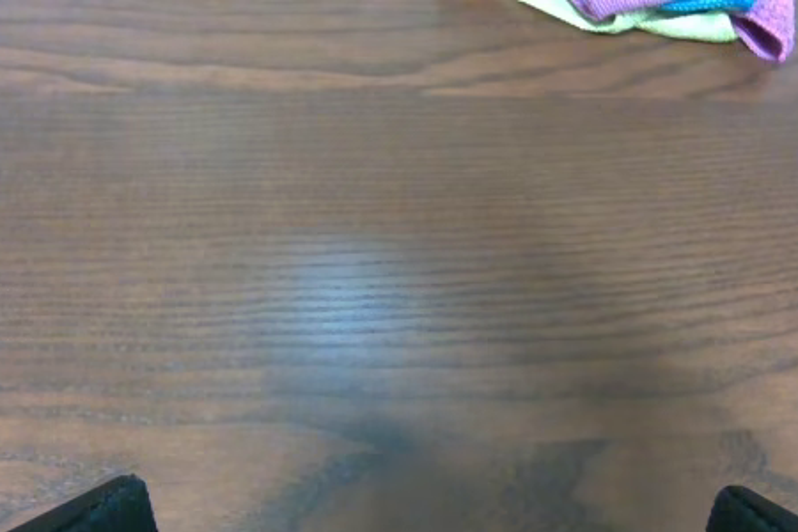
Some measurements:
Increasing the gripper's distance from the lime-green cloth at (704, 27) requires a lateral move to the left.
To line up with the gripper, the purple cloth at (763, 25) should be shifted sideways, as seen in the image, to the left.
